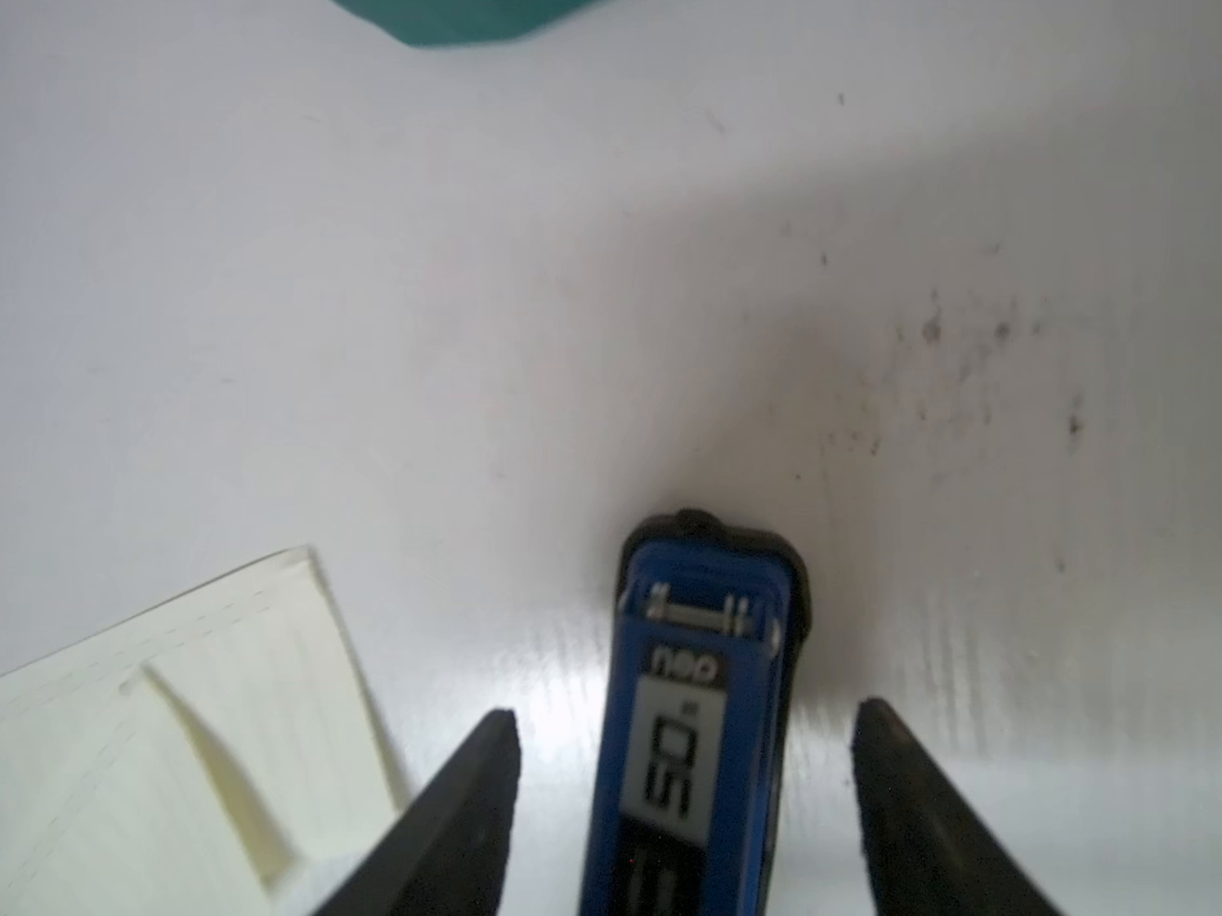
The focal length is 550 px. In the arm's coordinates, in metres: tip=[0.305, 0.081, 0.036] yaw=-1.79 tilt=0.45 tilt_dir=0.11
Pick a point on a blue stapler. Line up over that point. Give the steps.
Blue stapler: pixel (692, 757)
Spot straight below the gripper: (680, 731)
Gap right in the image ≈ 0.002 m
Gap up in the image ≈ -0.004 m
Image right, in the arm's axes = (cos(yaw), sin(yaw)) = (cos(-1.79), sin(-1.79)) = (-0.217, -0.976)
Image up, in the arm's axes = (-sin(yaw), cos(yaw)) = (0.976, -0.217)
Move = gap right * image right + gap up * image up = 0.002 * (-0.217, -0.976) + (-0.004) * (0.976, -0.217) = (-0.004, -0.001) m
New position = tip + move = (0.305, 0.081) + (-0.004, -0.001) = (0.301, 0.080) m
Length of the move = sqrt((-0.004)^2 + (-0.001)^2) = 0.004 m
Lined up before moving (within 0.02 m)? 0.004 < 0.02, so yes
